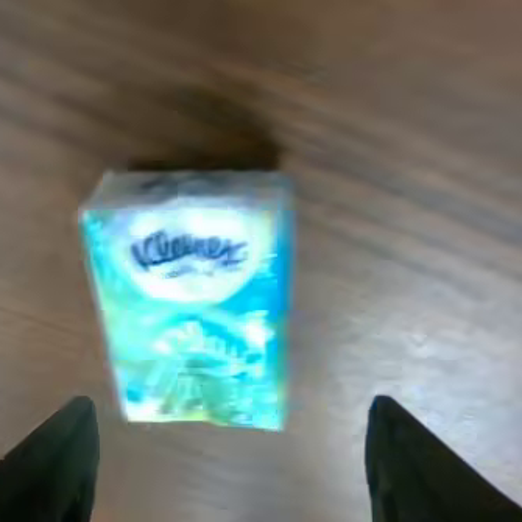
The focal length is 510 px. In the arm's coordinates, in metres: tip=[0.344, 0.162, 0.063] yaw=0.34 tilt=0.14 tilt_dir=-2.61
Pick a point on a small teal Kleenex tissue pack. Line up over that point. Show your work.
Small teal Kleenex tissue pack: pixel (189, 299)
Going straight down, the gripper lands at: (247, 296)
Error right in the picture ~ -0.016 m
Error up in the picture ~ -0.002 m
Picture right, in the arm's axes = (cos(yaw), sin(yaw)) = (cos(0.34), sin(0.34)) = (0.943, 0.333)
Picture up, in the arm's axes = (-sin(yaw), cos(yaw)) = (-0.333, 0.943)
Move = error right * picture right + error up * picture up = -0.016 * (0.943, 0.333) + (-0.002) * (-0.333, 0.943) = (-0.014, -0.007) m
New position = tip + move = (0.344, 0.162) + (-0.014, -0.007) = (0.330, 0.155) m
Length of the move = sqrt((-0.014)**2 + (-0.007)**2) = 0.016 m
Already lined up (within 0.02 m)? 0.016 < 0.02, so yes
